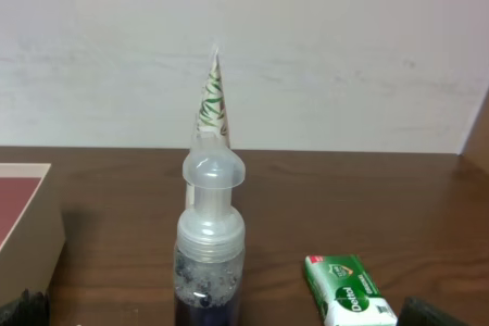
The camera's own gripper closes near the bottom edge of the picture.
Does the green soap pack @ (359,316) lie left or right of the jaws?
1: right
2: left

1

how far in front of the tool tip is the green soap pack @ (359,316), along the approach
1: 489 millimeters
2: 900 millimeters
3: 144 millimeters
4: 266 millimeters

3

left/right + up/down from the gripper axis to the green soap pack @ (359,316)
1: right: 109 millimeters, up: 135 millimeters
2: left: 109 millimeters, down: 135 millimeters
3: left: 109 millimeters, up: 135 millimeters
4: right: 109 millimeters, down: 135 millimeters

4

